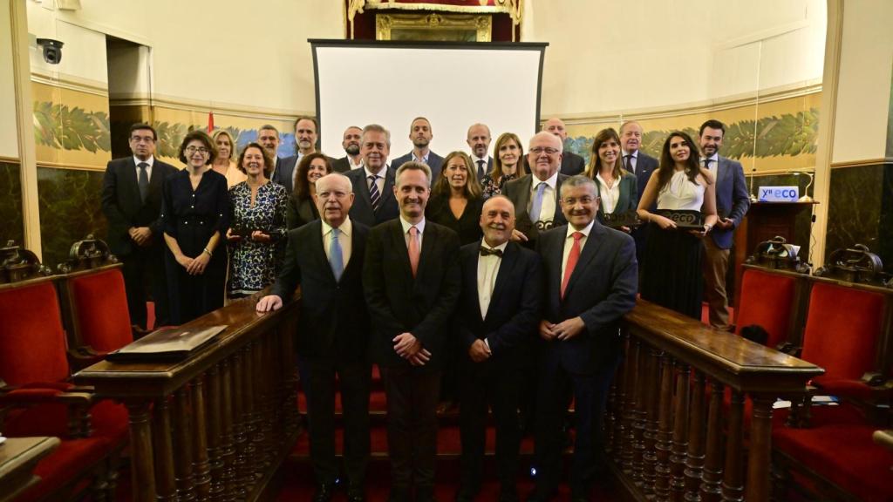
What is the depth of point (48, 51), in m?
5.207
